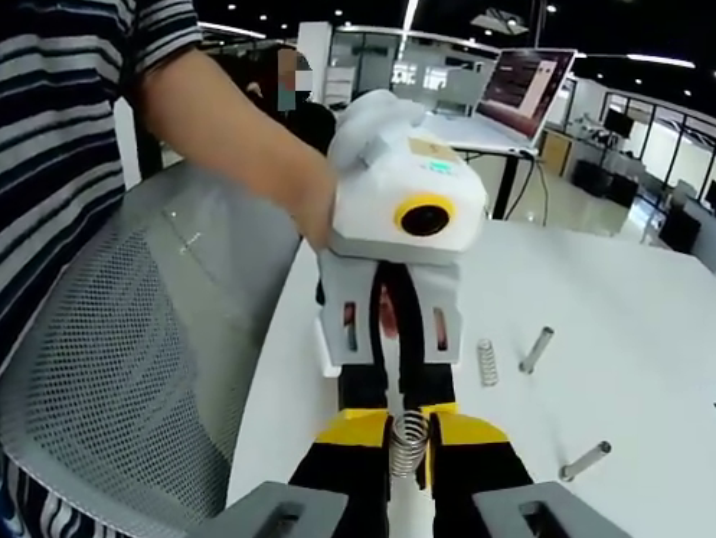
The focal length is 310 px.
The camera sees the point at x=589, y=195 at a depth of 147 inches.
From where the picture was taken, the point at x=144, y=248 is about 9 inches away.
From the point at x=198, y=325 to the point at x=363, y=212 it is 9 inches.
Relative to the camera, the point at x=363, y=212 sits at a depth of 5 inches.
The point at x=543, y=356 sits 11 inches from the camera.
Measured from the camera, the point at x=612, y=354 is 11 inches away.
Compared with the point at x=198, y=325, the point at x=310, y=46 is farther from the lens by 173 inches.
